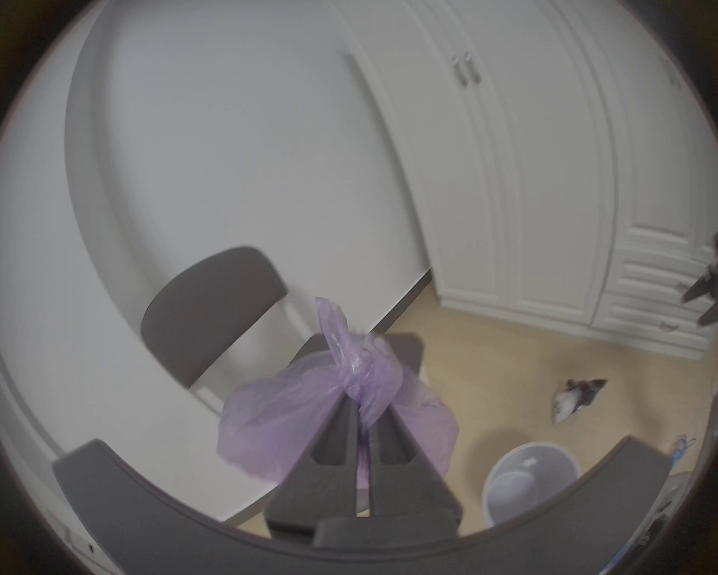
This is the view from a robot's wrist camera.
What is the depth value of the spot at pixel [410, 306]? 1273 millimetres
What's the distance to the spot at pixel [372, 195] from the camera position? 961 millimetres
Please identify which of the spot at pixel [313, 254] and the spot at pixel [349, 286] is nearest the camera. The spot at pixel [313, 254]
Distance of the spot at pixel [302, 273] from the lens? 793 millimetres
